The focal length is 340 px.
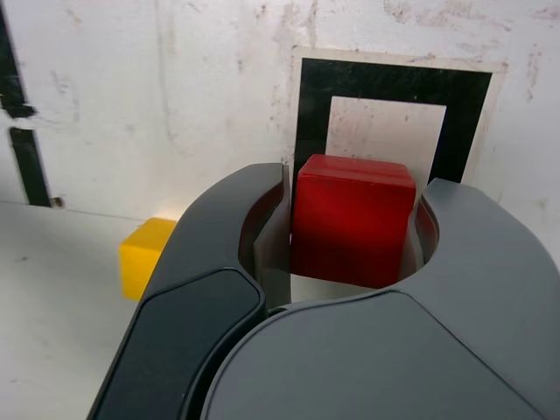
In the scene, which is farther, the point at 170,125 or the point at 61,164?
the point at 61,164

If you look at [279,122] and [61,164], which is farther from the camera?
[61,164]

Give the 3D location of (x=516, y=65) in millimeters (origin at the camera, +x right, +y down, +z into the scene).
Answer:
(119, -72, 168)

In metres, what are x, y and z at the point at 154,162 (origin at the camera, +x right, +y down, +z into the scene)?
(-0.079, -0.031, 0.218)

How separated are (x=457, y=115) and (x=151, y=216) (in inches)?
7.80

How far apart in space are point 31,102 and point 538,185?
308 mm

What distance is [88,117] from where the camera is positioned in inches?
8.36

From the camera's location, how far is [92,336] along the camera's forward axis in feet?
0.958

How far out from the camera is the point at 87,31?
0.191 m

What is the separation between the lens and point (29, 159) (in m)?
0.231

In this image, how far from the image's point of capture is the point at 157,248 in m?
0.201

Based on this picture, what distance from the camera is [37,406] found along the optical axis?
34.3 centimetres

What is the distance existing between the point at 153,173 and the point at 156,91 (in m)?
0.052

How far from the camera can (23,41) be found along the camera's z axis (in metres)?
0.199

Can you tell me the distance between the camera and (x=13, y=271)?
0.275 m

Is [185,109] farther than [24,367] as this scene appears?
No

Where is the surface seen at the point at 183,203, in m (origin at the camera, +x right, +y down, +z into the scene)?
(-0.063, -0.005, 0.227)

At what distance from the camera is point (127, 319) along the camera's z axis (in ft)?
0.911

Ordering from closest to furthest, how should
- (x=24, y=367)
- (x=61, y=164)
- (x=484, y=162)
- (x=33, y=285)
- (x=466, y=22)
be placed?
1. (x=466, y=22)
2. (x=484, y=162)
3. (x=61, y=164)
4. (x=33, y=285)
5. (x=24, y=367)

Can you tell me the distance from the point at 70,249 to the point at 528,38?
0.314 m

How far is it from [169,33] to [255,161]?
0.084 m

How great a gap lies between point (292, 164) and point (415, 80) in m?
0.079

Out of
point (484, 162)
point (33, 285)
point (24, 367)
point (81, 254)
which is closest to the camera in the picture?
point (484, 162)
